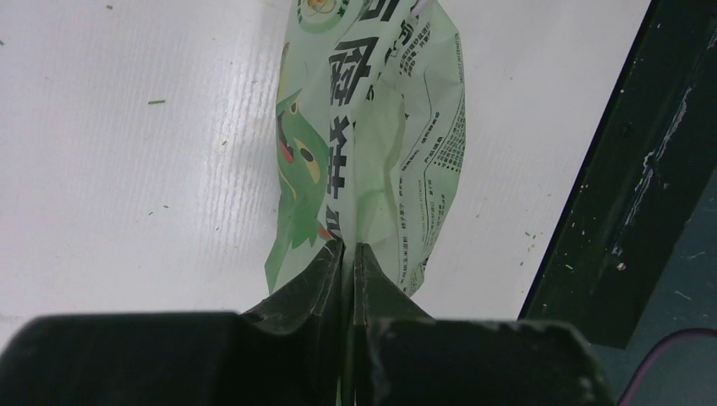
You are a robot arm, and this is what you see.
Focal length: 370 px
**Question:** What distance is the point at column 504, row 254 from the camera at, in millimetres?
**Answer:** 336 mm.

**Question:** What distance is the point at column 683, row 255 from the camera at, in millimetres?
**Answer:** 372 mm.

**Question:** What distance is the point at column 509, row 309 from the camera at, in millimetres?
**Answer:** 354 mm.

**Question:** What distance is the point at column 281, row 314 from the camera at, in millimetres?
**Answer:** 77 mm.

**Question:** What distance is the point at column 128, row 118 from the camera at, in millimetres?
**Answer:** 252 mm.

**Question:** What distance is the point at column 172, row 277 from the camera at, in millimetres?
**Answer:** 286 mm.

